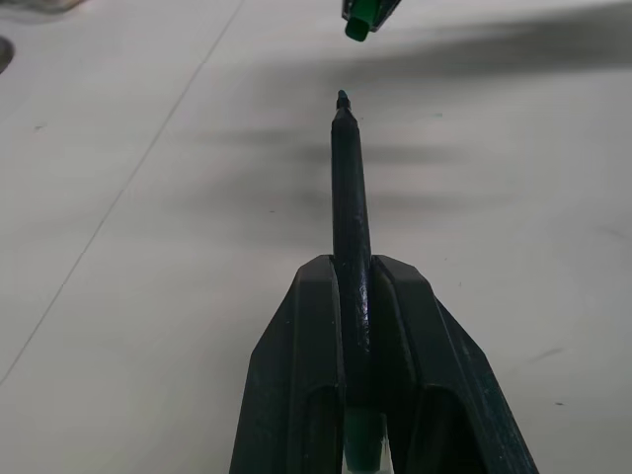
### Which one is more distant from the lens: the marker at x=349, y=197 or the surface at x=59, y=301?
The surface at x=59, y=301

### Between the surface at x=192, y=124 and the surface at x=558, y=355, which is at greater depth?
The surface at x=192, y=124

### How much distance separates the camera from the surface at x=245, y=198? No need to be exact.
9 inches

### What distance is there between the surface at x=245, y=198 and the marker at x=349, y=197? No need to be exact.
5 inches

